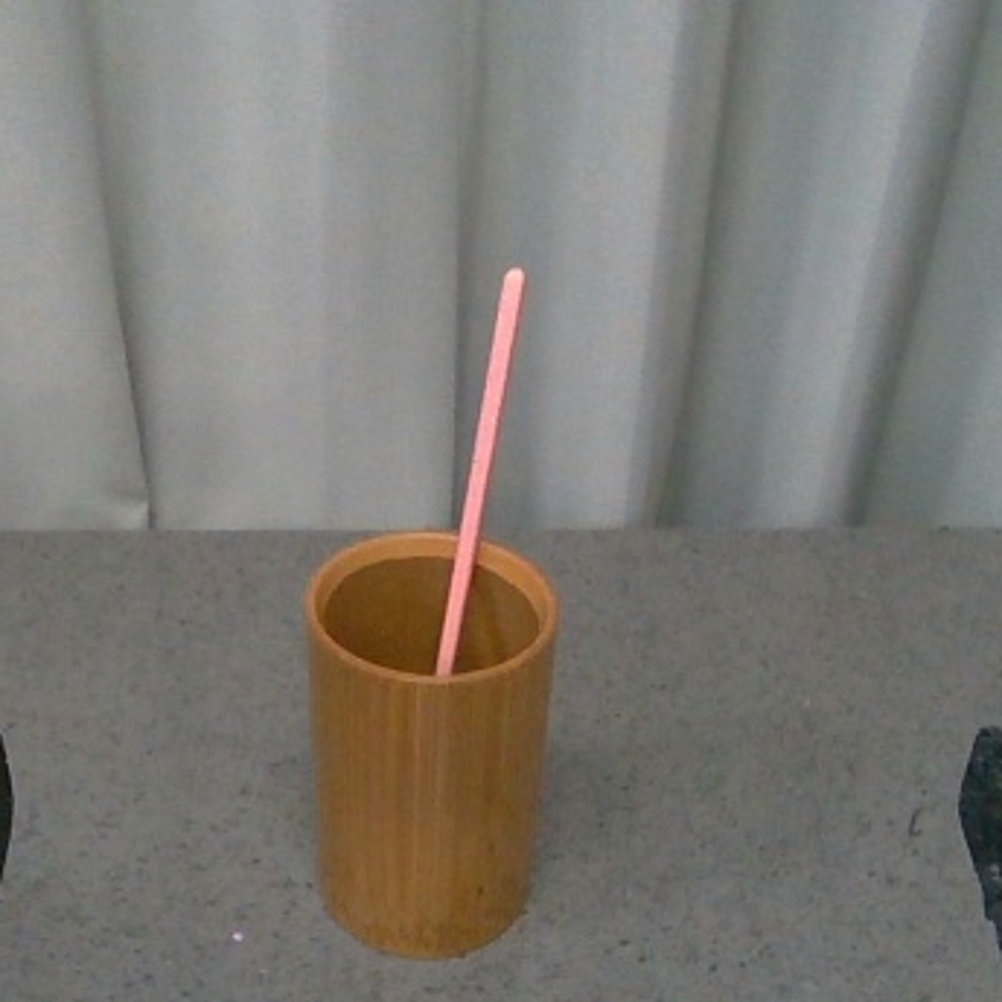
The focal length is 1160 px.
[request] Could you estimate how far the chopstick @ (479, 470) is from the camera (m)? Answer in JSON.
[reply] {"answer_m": 0.399}
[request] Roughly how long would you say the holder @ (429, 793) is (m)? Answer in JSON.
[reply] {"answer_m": 0.149}
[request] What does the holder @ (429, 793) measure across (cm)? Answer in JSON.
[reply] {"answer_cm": 7.5}
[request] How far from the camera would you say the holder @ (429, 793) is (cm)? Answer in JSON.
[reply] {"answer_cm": 36.8}
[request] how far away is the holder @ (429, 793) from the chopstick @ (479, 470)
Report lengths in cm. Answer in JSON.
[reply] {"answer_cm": 10.9}
